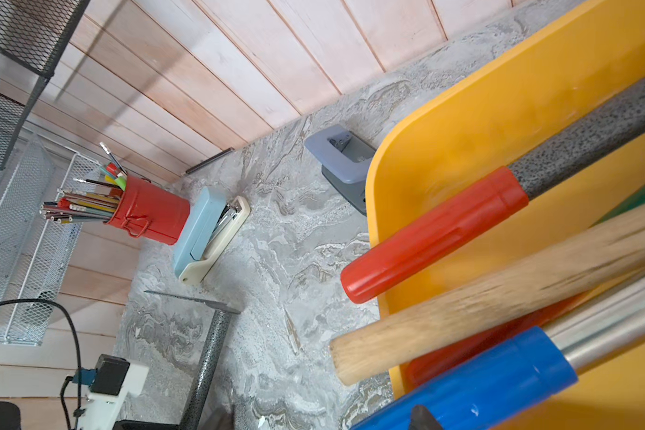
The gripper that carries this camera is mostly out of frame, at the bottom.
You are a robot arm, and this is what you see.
How far ahead, along the approach direction, is the storage box seen at (x=449, y=129) from the gripper fingers?
Answer: ~19.2 cm
The storage box seen at (x=449, y=129) sits on which side of the fingers, left or right?
Answer: right
Looking at the wrist feed, should the fingers be moved up or down to point at the storage box seen at (x=449, y=129)?
Answer: up
